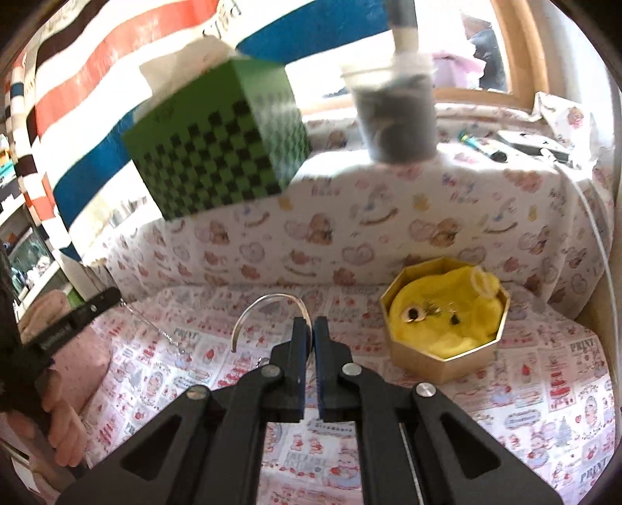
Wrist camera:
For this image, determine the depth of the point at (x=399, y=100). 15.8 cm, roughly.
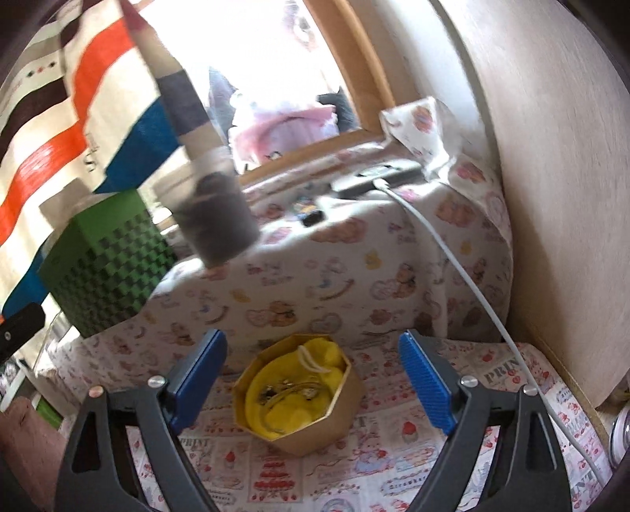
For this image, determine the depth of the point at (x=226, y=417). 22.8 cm, roughly.
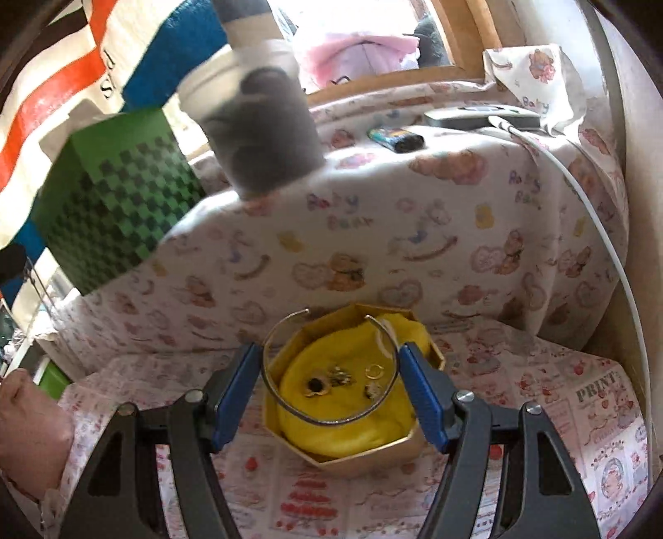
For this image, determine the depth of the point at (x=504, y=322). 20.2 cm, roughly.
